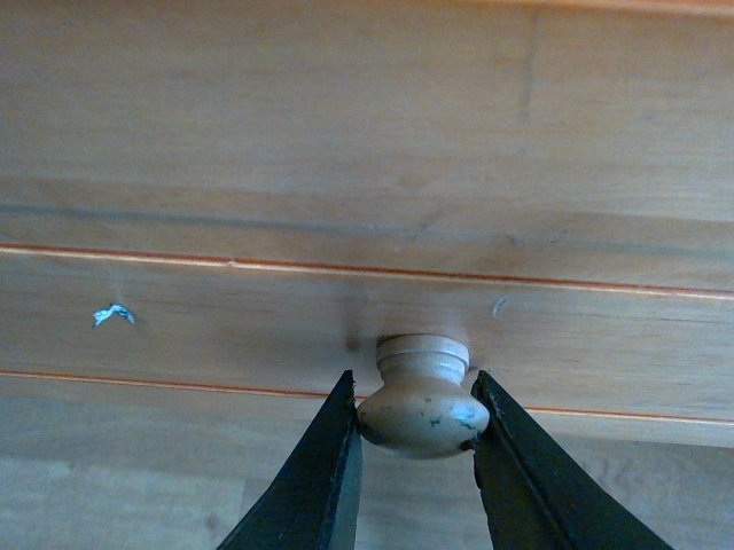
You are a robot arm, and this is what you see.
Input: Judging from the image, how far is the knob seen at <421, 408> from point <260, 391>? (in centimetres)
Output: 6 centimetres
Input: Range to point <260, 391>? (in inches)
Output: 5 inches
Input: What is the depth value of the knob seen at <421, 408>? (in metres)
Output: 0.08 metres
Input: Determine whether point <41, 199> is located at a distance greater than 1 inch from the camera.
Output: yes
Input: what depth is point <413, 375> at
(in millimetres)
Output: 82 millimetres
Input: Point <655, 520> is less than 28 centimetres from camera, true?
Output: no
